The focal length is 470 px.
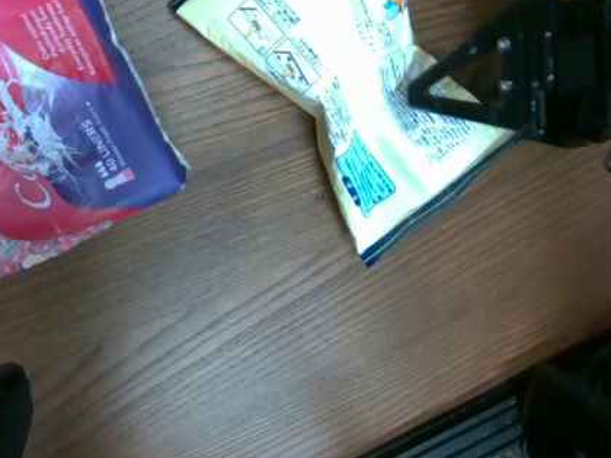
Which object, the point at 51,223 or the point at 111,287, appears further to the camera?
the point at 111,287

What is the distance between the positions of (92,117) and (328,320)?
0.775ft

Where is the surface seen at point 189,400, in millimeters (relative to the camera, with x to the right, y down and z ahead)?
(-91, 134, 364)

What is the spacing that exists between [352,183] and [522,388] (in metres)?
0.26

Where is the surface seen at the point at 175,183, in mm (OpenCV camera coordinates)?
(-74, -26, 263)

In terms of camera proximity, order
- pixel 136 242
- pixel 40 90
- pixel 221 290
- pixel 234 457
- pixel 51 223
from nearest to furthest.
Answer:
1. pixel 40 90
2. pixel 51 223
3. pixel 136 242
4. pixel 221 290
5. pixel 234 457

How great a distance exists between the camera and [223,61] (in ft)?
1.00

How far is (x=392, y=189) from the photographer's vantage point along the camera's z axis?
353mm

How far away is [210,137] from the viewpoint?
1.033 feet

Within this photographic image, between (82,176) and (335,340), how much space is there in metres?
0.24

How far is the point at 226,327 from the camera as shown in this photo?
14.05 inches

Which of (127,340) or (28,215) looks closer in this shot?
(28,215)

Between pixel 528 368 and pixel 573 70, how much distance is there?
0.32 metres

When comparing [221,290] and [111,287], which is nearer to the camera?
[111,287]

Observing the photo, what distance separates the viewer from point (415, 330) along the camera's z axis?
0.42 metres

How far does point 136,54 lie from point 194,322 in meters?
0.19

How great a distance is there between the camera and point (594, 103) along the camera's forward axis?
254 millimetres

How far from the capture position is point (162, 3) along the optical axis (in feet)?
0.93

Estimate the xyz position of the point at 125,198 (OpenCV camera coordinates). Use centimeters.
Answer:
(-9.9, -1.7, 25.3)

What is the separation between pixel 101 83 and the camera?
0.768 feet

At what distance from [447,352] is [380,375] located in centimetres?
6.6

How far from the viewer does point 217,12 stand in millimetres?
287

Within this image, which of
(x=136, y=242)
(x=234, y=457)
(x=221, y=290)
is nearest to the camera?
(x=136, y=242)
